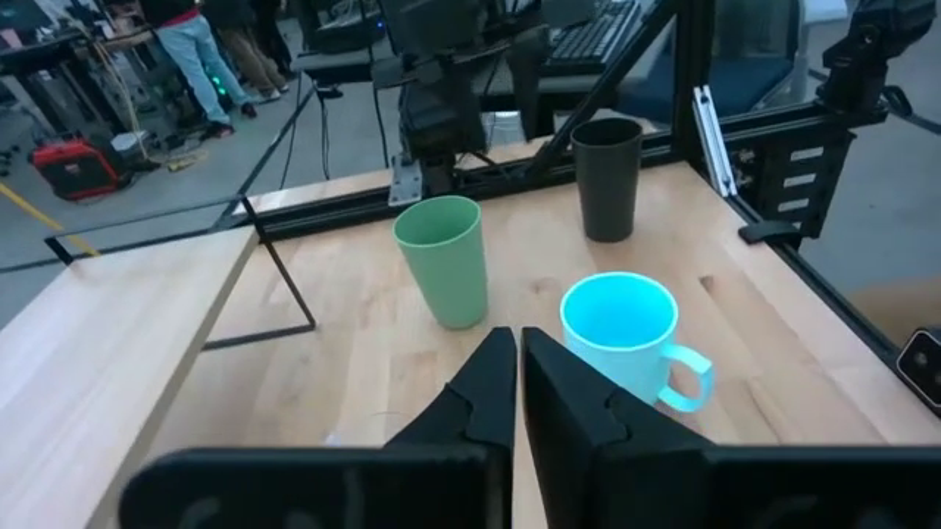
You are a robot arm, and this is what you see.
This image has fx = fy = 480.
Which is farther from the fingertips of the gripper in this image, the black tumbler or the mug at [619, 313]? black tumbler
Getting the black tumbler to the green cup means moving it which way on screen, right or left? left
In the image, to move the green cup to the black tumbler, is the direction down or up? up
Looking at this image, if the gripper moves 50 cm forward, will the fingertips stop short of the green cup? Nope
